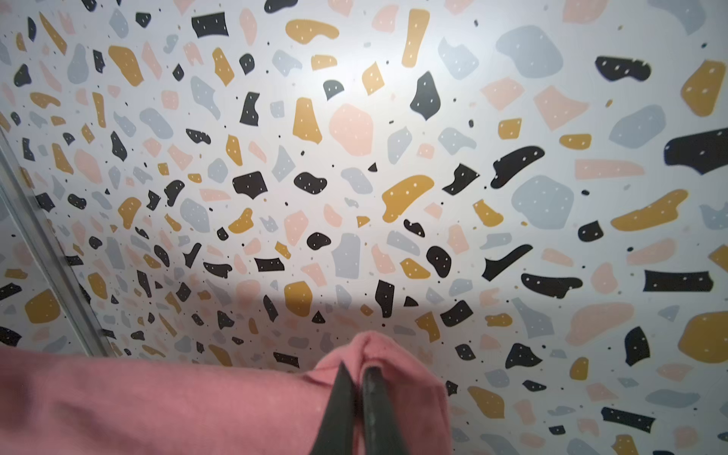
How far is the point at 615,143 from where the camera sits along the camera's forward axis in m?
0.243

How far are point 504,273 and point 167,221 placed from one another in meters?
0.530

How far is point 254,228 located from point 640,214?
46.6 cm

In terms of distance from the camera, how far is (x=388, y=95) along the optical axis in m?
0.288

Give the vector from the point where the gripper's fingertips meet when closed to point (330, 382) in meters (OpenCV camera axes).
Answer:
(-0.011, 0.013, 0.016)

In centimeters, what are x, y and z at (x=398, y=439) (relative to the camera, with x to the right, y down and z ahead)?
(0.9, 4.8, 6.0)

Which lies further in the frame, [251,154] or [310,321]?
[310,321]

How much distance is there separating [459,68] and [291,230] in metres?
0.284

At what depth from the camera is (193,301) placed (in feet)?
1.620

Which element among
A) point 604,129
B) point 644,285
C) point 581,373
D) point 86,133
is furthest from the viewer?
point 86,133

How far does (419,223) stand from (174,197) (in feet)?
1.297

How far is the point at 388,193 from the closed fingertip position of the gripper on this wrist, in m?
0.247

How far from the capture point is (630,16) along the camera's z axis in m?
0.216

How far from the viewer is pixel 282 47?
0.304 m

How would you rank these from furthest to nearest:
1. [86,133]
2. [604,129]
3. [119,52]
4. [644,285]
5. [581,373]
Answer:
1. [86,133]
2. [119,52]
3. [581,373]
4. [644,285]
5. [604,129]

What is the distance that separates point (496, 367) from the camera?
353mm

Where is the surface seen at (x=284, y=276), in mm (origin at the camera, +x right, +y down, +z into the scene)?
(-119, 77, 412)

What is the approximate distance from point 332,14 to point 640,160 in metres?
0.337

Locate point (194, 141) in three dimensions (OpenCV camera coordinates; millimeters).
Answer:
(-243, -116, 378)

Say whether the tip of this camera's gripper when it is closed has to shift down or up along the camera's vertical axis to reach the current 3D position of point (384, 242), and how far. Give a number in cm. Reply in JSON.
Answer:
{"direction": "up", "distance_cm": 2.8}

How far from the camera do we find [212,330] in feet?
1.666

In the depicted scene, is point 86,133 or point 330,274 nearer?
point 330,274

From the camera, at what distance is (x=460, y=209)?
303mm

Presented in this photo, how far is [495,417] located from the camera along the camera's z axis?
0.379m

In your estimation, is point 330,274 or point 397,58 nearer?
point 397,58

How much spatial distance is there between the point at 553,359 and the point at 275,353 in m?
0.436

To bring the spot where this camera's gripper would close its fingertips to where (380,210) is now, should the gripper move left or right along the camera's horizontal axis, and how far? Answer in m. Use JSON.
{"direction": "right", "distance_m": 0.030}
